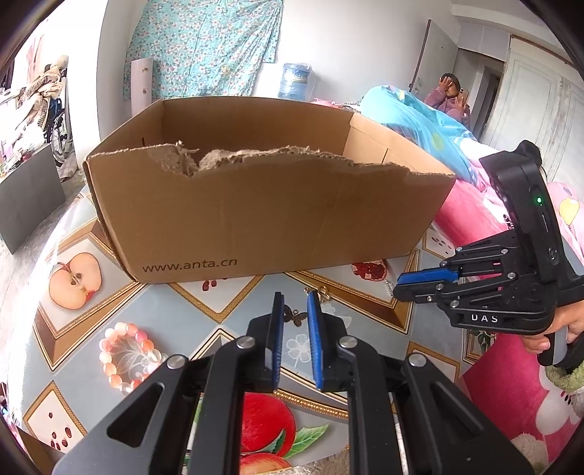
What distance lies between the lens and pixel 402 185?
156mm

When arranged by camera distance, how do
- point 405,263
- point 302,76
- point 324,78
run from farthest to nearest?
point 324,78 → point 302,76 → point 405,263

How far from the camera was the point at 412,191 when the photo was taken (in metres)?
0.164

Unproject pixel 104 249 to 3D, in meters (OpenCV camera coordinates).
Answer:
(-0.185, 0.004, 0.165)

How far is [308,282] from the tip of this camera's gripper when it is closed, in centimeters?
6.2

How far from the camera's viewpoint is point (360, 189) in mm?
147

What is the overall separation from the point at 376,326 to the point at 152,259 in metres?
0.182

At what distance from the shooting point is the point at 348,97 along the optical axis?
73.11 inches

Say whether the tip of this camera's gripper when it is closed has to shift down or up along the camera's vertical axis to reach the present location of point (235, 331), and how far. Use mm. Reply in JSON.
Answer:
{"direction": "down", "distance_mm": 25}

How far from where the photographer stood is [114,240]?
0.384 feet

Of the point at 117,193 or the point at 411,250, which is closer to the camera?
the point at 117,193

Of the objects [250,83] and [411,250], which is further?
[250,83]

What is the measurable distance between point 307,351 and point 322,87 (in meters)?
2.274

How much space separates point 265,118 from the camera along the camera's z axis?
284 mm

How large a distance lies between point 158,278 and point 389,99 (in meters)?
0.626

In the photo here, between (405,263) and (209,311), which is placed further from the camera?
(405,263)

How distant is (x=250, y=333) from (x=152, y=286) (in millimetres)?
119

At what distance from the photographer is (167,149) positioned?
0.299 feet

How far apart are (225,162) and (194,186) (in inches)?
0.86

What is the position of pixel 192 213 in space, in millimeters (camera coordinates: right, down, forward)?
(-60, -20, 123)

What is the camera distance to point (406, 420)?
0.164 ft

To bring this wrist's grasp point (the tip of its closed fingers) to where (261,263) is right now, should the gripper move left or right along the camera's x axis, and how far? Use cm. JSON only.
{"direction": "left", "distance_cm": 2.4}

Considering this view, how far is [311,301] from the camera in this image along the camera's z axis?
0.109 metres

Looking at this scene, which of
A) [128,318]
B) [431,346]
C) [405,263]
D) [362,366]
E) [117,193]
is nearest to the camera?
[362,366]

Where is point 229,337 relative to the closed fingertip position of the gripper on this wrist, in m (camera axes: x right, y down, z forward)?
(-0.044, 0.029, 0.012)

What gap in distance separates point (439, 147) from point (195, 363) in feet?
2.090

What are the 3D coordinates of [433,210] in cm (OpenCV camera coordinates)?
(14.3, -3.6, 19.3)
